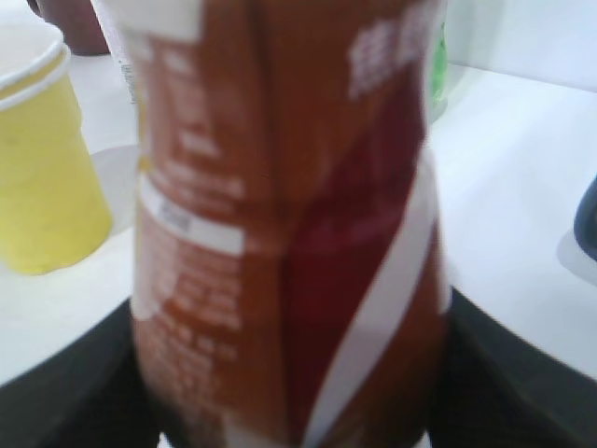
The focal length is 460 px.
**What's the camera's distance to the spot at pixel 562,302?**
18.0 centimetres

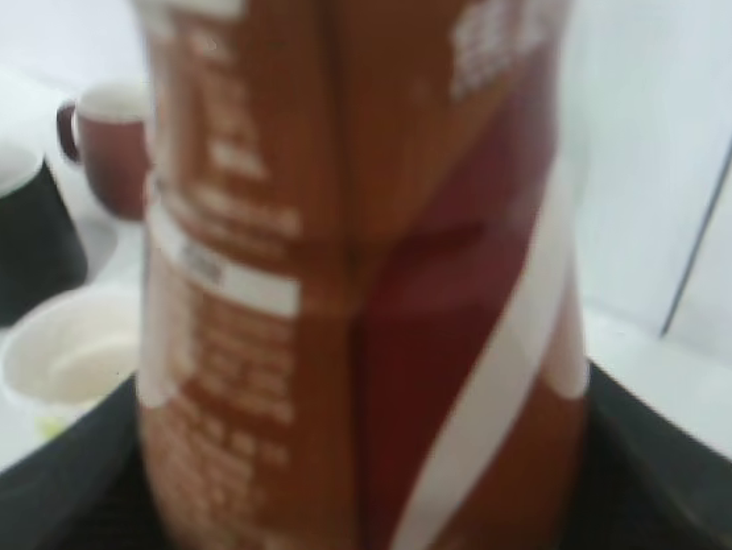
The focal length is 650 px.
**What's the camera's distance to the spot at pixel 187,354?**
6.6 centimetres

